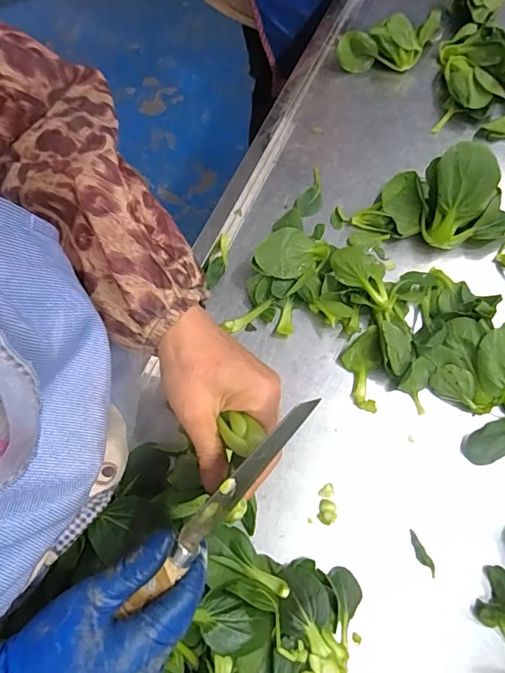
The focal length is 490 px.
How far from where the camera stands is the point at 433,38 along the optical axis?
2.033 feet

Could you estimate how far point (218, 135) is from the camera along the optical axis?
1592 millimetres

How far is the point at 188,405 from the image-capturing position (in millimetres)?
295

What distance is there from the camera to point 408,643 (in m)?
0.390

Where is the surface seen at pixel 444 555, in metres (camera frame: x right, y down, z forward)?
(0.163, 0.185, 0.414)

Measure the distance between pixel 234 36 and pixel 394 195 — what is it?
1.420 metres

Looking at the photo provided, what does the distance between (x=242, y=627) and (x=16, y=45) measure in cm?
42.3

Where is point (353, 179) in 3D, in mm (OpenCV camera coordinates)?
(114, -179, 550)

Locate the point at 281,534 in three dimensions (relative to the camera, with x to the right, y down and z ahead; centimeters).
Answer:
(2.5, 16.8, 41.8)

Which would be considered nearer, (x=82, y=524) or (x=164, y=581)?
(x=164, y=581)

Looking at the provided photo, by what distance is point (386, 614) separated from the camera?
397mm

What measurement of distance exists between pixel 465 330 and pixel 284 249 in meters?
0.184

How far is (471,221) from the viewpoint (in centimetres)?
48.7

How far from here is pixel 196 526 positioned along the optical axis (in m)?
0.278

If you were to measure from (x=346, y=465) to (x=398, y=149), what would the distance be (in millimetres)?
367

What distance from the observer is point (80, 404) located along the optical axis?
11.29 inches

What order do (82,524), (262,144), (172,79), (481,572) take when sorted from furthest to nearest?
(172,79) > (262,144) > (481,572) > (82,524)

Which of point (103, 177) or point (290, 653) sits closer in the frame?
point (103, 177)

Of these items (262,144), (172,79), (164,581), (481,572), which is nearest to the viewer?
(164,581)

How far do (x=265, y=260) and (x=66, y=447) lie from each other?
0.869 feet

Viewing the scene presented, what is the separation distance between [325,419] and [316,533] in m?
0.097

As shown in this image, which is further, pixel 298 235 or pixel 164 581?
pixel 298 235

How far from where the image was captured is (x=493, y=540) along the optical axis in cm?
42.4
